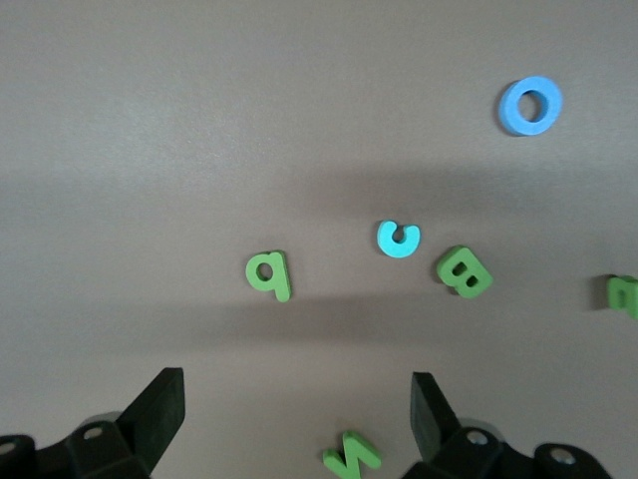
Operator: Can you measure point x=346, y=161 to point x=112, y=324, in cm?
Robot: around 18.4 cm
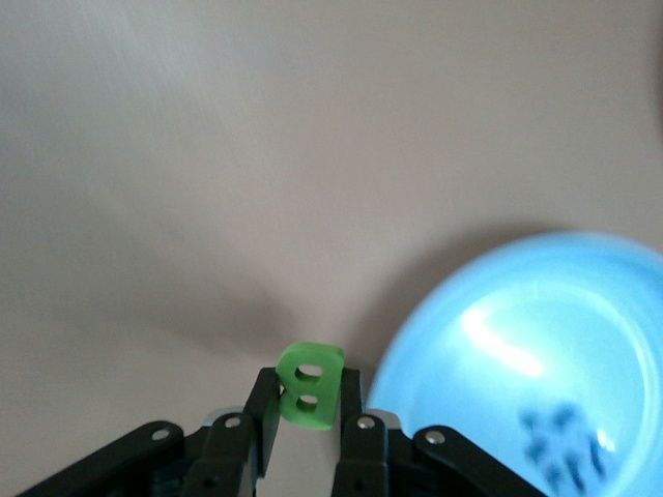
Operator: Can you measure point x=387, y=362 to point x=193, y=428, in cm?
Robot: around 10.2 cm
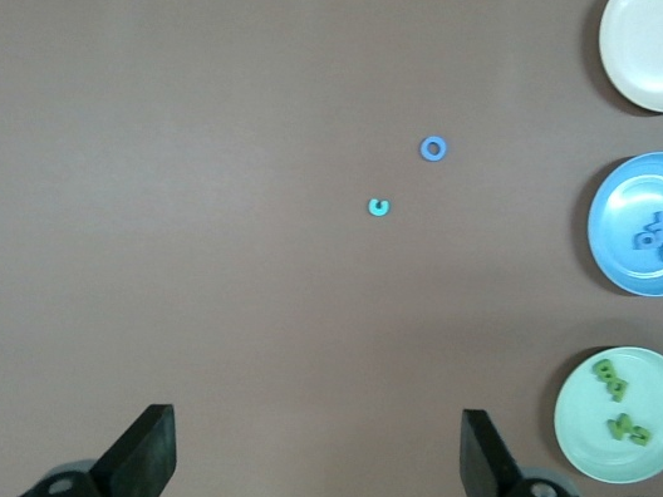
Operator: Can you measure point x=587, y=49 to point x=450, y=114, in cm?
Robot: around 21.0 cm
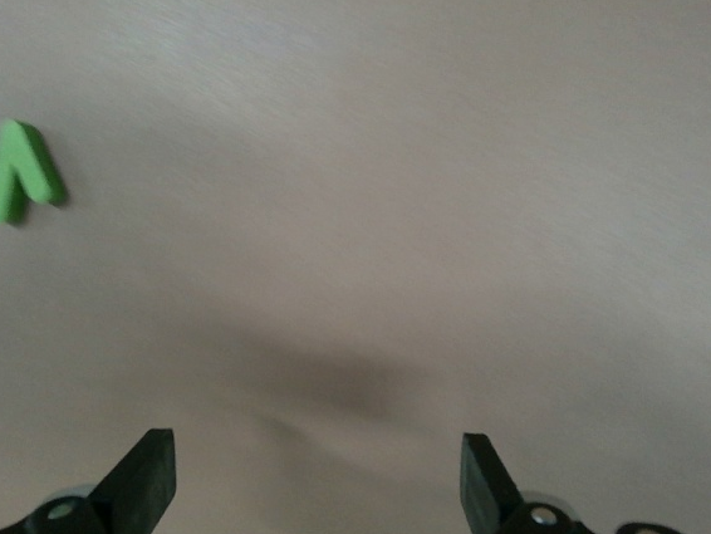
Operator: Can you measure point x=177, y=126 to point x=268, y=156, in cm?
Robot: around 3.7 cm
